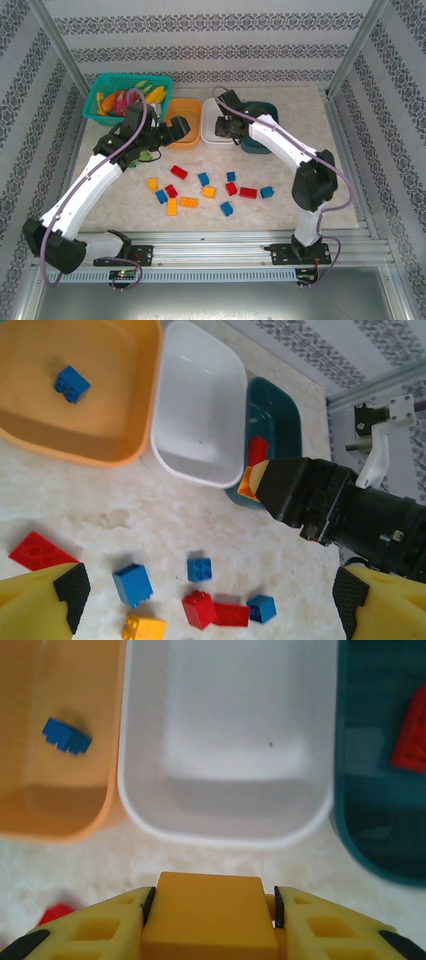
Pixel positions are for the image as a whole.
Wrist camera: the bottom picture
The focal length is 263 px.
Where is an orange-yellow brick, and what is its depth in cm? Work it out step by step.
Pixel: (209, 907)
Endpoints: (149, 916), (271, 916)
Size in pixels = 271 - 149 = 122 px
Physical size ~ 3.8 cm
Distance = focal length * physical size / size in pixels = 263 * 3.8 / 122 = 8.2 cm
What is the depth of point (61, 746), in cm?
25.7
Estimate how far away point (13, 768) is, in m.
0.28
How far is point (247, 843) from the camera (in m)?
0.18
